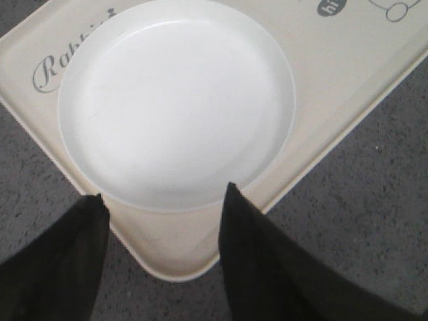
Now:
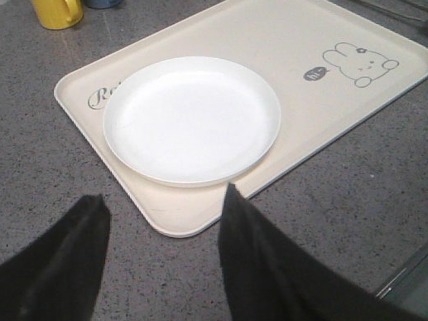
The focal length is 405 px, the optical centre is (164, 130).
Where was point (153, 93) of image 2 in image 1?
[119, 59]
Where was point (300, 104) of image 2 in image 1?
[315, 57]
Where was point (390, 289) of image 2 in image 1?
out of view
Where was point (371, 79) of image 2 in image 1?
[407, 6]
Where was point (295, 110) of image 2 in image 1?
[310, 67]
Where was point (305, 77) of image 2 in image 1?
[320, 11]
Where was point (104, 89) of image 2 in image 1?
[51, 59]
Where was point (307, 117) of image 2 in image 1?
[325, 77]
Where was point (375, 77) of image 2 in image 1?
[413, 2]
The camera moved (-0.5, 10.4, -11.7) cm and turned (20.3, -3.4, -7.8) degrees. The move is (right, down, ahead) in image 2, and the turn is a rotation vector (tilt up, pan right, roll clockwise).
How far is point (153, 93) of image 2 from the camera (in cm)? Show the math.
Same point in image 1: (119, 59)
Lens distortion: small
Without the rotation = (119, 59) rotated by (-20.3, 3.4, 7.8) degrees = (144, 200)
Shift in y = 200 - 93 = 107 px
Pixels from centre = 200 - 130 = 70 px
Depth = (focal length × move down - pixels from centre × move ahead) / shift = (405 × 10.4 - 70 × (-11.7)) / 107 = (4212 - (-819)) / 107 = 5031 / 107 = 47.0 cm
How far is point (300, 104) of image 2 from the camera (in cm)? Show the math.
Same point in image 1: (315, 57)
Lens distortion: small
Without the rotation = (315, 57) rotated by (-20.3, 3.4, 7.8) degrees = (343, 225)
Shift in y = 225 - 104 = 121 px
Pixels from centre = 225 - 130 = 95 px
Depth = (focal length × move down - pixels from centre × move ahead) / shift = (405 × 10.4 - 95 × (-11.7)) / 121 = (4212 - (-1111.5)) / 121 = 5323.5 / 121 = 44.0 cm
